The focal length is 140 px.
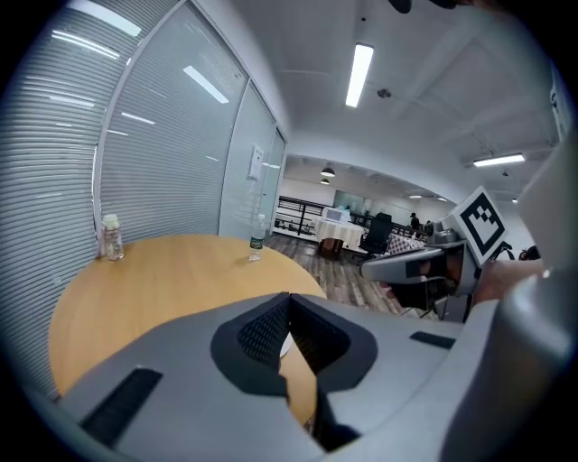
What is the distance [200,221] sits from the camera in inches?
43.21

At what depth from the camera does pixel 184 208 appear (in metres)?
0.898

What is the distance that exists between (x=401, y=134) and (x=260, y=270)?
4166mm

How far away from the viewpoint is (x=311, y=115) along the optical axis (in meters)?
2.705

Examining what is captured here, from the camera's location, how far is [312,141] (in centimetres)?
284.5

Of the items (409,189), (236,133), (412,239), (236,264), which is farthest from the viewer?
(409,189)

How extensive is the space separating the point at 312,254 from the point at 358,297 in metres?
1.303

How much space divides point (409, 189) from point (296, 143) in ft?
13.999

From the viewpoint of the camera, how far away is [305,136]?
2850 millimetres

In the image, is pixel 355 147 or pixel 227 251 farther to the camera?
pixel 355 147

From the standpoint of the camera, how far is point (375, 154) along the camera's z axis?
261.9 cm

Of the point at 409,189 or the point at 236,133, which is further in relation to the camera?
the point at 409,189

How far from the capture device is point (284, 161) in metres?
3.054

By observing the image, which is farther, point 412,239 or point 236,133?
point 412,239

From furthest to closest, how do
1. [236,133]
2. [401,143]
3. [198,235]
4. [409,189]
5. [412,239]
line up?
1. [409,189]
2. [401,143]
3. [412,239]
4. [236,133]
5. [198,235]

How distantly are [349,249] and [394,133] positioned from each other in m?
3.105

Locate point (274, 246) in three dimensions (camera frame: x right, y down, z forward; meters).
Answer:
(-0.303, 0.345, 2.700)

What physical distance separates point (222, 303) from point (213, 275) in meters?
0.152

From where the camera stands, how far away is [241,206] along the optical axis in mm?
1764

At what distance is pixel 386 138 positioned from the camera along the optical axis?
246.5 cm

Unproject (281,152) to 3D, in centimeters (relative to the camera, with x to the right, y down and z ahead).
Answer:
(-17.4, -169.4, 276.5)

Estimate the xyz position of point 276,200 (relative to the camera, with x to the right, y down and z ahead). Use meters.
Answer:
(-0.303, -0.706, 3.266)

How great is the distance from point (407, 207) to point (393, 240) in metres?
2.708
